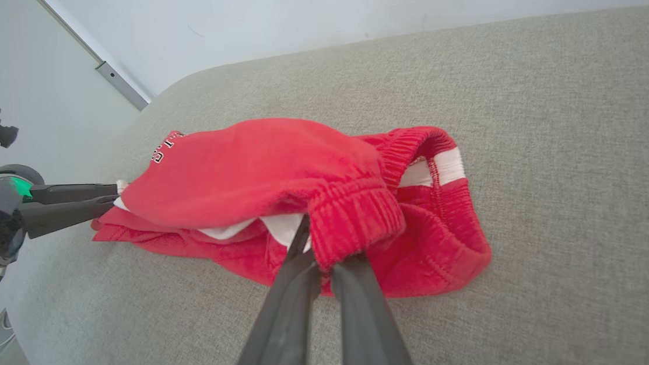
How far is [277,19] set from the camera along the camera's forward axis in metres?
0.559

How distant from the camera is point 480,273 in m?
0.122

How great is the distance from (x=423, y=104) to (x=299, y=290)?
0.177 meters

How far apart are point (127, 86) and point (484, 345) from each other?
1215 millimetres

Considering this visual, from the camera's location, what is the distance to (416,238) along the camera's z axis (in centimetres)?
12.6

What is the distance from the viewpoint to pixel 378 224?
81 millimetres

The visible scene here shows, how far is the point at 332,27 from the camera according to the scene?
520 millimetres

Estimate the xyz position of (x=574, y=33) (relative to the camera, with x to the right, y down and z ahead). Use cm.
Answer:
(18.6, -11.1, 19.9)

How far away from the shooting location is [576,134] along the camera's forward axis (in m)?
0.142

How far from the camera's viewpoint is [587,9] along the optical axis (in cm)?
32.9

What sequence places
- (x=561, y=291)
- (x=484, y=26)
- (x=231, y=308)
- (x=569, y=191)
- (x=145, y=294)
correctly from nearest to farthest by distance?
1. (x=561, y=291)
2. (x=569, y=191)
3. (x=231, y=308)
4. (x=145, y=294)
5. (x=484, y=26)

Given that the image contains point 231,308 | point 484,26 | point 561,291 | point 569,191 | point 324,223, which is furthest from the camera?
point 484,26

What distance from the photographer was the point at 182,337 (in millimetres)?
175

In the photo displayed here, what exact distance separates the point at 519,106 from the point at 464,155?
0.051 metres

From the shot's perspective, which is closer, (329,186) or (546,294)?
(329,186)

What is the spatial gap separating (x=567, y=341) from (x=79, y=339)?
32.0 cm

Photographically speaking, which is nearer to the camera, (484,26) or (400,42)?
(484,26)

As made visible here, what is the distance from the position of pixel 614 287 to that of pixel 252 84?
36.2 cm

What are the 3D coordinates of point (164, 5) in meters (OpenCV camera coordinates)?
(-0.370, -0.409, 0.660)

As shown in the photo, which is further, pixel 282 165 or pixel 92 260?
pixel 92 260

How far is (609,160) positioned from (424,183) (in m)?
0.087

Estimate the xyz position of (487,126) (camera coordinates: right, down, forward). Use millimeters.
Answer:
(98, -34, 169)

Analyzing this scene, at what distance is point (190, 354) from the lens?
166mm
